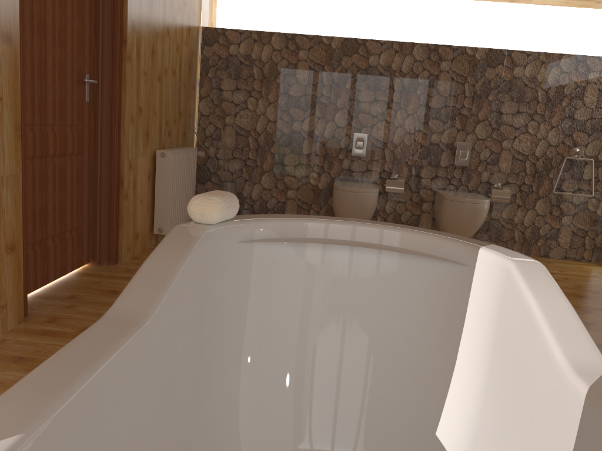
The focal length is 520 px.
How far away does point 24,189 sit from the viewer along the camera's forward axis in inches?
88.5

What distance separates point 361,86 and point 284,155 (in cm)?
88

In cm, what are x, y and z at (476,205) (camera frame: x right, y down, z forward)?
(135, -15, 402)

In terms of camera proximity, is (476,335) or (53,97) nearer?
(476,335)

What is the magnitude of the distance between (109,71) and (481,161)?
3029mm

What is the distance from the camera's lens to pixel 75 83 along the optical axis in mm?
2832

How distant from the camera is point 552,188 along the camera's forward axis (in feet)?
14.6

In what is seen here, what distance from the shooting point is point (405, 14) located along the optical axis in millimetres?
4288

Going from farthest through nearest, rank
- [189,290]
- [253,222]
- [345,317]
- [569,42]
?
[569,42] > [345,317] > [253,222] > [189,290]

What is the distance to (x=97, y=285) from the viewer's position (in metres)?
2.85

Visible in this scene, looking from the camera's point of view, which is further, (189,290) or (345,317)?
(345,317)

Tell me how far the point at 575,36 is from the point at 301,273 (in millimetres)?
3894

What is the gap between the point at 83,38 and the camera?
2862mm

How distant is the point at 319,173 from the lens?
458cm

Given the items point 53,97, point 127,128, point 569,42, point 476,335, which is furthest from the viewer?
point 569,42

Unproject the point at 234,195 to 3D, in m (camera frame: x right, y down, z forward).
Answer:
(-0.17, -0.08, 1.35)

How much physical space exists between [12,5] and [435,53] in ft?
10.7

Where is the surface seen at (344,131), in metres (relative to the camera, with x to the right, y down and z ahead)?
(0.38, -0.81, 4.50)

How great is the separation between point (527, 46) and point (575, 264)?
1865mm

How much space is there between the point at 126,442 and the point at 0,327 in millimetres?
1624

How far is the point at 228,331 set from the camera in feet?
4.45

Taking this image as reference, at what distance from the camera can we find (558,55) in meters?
4.25

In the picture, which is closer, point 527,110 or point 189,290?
point 189,290
